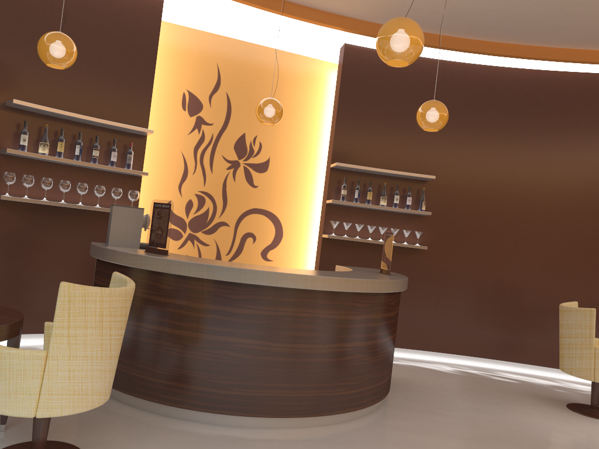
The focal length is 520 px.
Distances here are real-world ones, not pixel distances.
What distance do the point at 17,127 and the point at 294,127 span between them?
11.1 ft

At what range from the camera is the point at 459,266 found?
6562 mm

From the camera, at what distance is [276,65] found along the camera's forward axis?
692cm

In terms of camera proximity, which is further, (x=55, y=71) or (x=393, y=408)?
(x=55, y=71)

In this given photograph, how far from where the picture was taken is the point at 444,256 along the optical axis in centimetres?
657

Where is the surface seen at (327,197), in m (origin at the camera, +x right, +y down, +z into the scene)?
(0.35, -0.34, 6.40)

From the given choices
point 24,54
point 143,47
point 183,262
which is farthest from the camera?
point 143,47

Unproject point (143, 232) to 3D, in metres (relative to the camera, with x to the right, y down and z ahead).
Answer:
(-1.92, 0.10, 6.38)

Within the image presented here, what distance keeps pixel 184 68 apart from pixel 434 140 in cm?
328

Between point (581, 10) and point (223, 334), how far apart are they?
15.9ft

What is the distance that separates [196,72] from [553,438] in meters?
5.48

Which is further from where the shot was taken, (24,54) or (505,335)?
(505,335)

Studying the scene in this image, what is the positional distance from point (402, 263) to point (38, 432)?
4.68 m

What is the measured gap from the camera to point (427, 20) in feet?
19.6

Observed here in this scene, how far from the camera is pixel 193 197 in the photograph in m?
6.58

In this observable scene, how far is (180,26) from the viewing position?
6.48m

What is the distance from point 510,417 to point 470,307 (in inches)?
84.4

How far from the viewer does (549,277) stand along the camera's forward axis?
6.45 m

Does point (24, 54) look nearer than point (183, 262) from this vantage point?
No

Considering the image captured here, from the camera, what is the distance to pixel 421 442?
12.1 feet

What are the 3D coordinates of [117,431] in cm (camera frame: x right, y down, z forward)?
(-115, 131, 329)

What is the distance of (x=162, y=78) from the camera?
6417mm

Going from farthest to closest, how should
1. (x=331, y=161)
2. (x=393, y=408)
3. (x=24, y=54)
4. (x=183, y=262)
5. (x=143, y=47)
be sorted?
(x=331, y=161) > (x=143, y=47) > (x=24, y=54) > (x=393, y=408) > (x=183, y=262)
